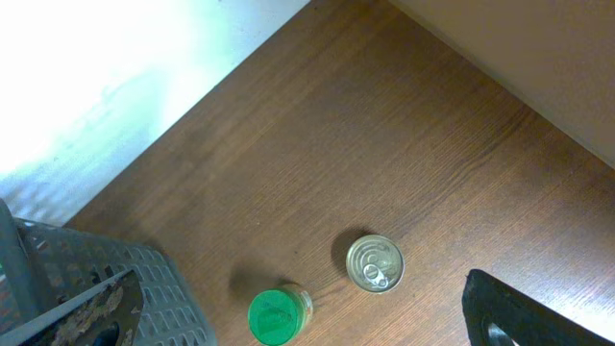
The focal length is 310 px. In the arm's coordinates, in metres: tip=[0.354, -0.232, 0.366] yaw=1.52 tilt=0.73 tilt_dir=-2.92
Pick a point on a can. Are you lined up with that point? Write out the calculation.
Can: pixel (374, 263)
Where the gripper would land if lowered vertically: (364, 264)
Offset right in the image ~ 0.012 m
Offset up in the image ~ 0.001 m
Image right, in the arm's axes = (cos(yaw), sin(yaw)) = (cos(1.52), sin(1.52)) = (0.051, 0.999)
Image up, in the arm's axes = (-sin(yaw), cos(yaw)) = (-0.999, 0.051)
Move = offset right * image right + offset up * image up = 0.012 * (0.051, 0.999) + 0.001 * (-0.999, 0.051) = (0.000, 0.012) m
Goal = tip + move = (0.354, -0.232) + (0.000, 0.012) = (0.354, -0.220) m
Distance to move = sqrt(0.000**2 + 0.012**2) = 0.012 m
Lined up (within 0.02 m)? 0.012 < 0.02, so yes
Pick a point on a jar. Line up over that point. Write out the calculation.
Jar: pixel (277, 314)
Where the gripper would land if lowered vertically: (364, 264)
Offset right in the image ~ -0.105 m
Offset up in the image ~ -0.060 m
Image right, in the arm's axes = (cos(yaw), sin(yaw)) = (cos(1.52), sin(1.52)) = (0.051, 0.999)
Image up, in the arm's axes = (-sin(yaw), cos(yaw)) = (-0.999, 0.051)
Move = offset right * image right + offset up * image up = -0.105 * (0.051, 0.999) + (-0.060) * (-0.999, 0.051) = (0.055, -0.108) m
Goal = tip + move = (0.354, -0.232) + (0.055, -0.108) = (0.409, -0.340) m
Distance to move = sqrt(0.055**2 + (-0.108)**2) = 0.121 m
Lined up before moving (within 0.02 m)? 0.121 >= 0.02, so no
